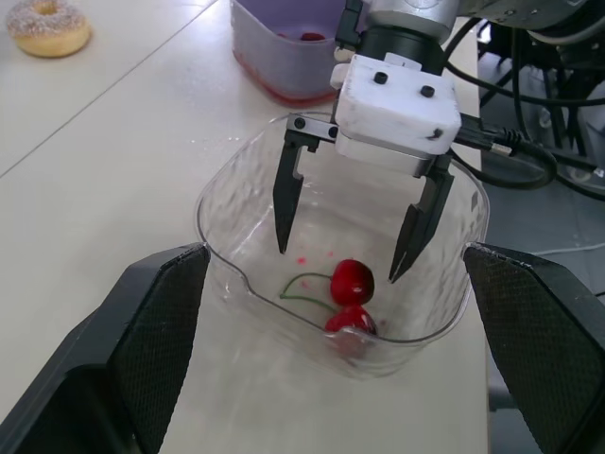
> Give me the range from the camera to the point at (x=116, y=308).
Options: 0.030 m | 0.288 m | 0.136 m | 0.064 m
0.064 m
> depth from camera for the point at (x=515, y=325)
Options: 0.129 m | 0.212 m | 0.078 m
0.078 m
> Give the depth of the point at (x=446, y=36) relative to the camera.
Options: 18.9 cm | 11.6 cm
18.9 cm
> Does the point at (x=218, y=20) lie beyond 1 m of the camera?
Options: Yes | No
No
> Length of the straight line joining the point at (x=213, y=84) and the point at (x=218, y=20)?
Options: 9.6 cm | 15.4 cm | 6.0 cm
15.4 cm
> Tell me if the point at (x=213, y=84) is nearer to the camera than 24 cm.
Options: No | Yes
No
